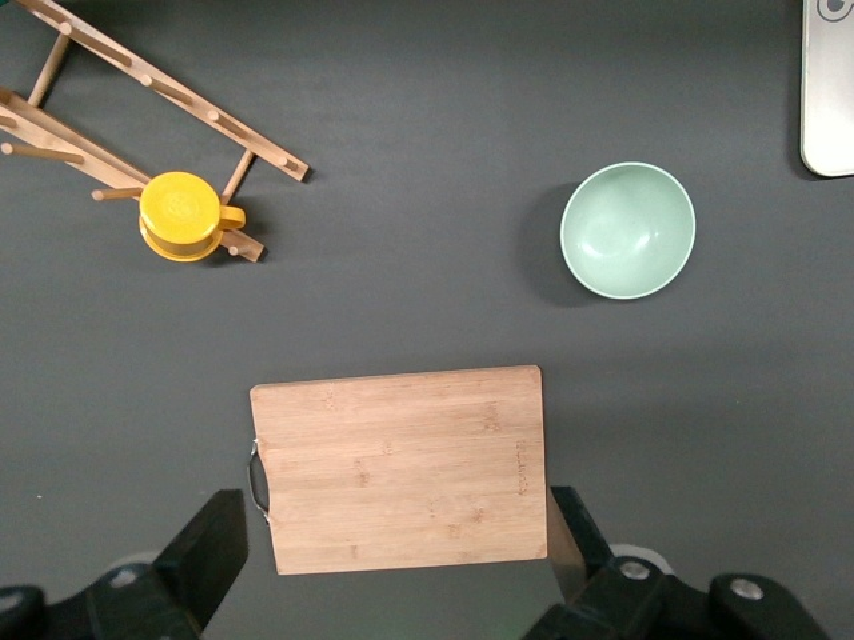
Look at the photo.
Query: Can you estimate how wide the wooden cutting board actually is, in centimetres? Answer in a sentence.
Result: The wooden cutting board is approximately 32.4 centimetres in width.
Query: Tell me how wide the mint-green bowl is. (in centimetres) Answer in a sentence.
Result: To fit around the mint-green bowl, the fingers should spread 13.2 centimetres.
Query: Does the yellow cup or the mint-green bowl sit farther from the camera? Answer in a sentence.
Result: In this photo, of the yellow cup and the mint-green bowl, the more distant one is the mint-green bowl.
